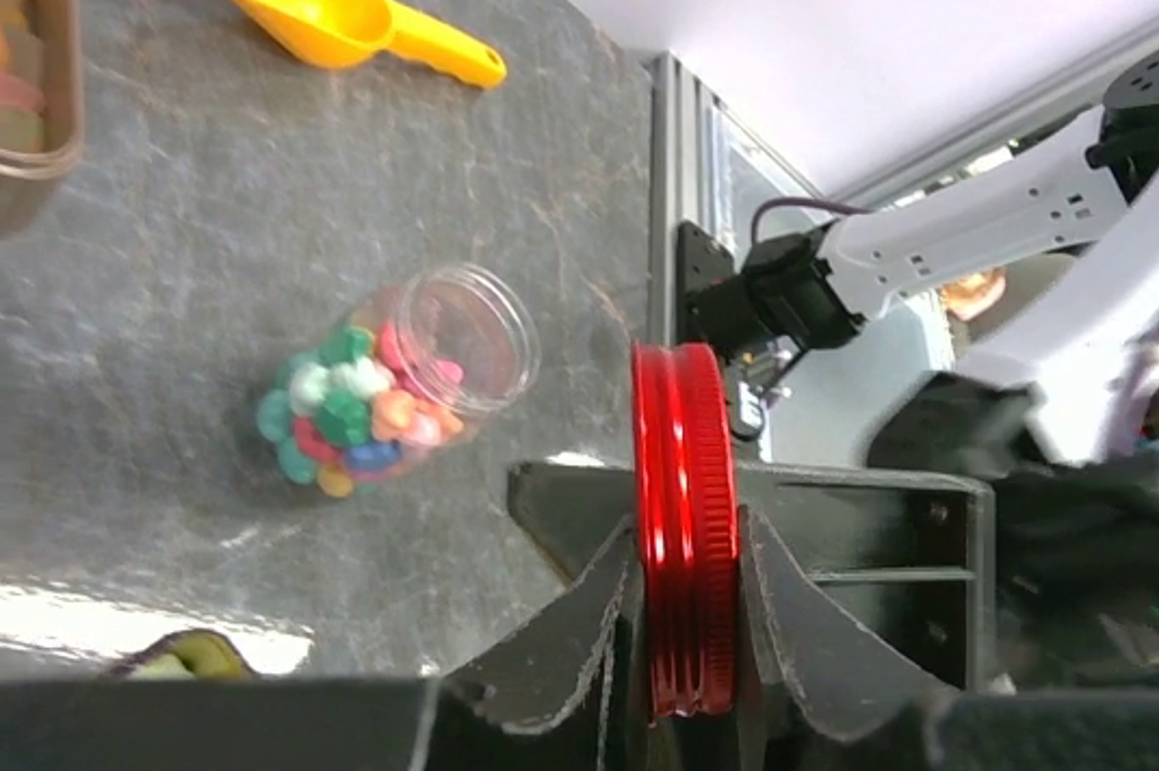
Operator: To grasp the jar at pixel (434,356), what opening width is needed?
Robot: 7.2 centimetres
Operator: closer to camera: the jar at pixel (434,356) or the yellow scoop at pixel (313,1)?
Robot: the jar
